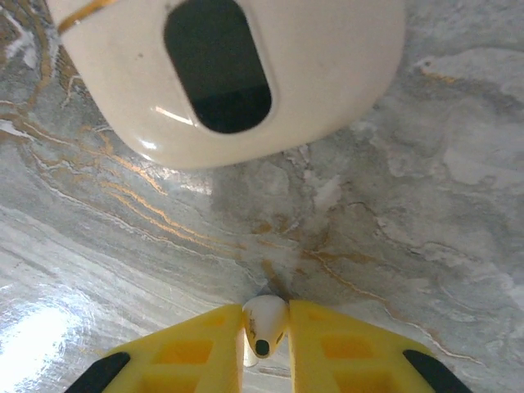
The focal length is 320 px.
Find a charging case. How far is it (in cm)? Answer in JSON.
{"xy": [205, 83], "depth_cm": 4.6}
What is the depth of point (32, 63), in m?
0.074
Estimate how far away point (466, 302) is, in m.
0.085
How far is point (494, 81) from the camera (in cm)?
6.0
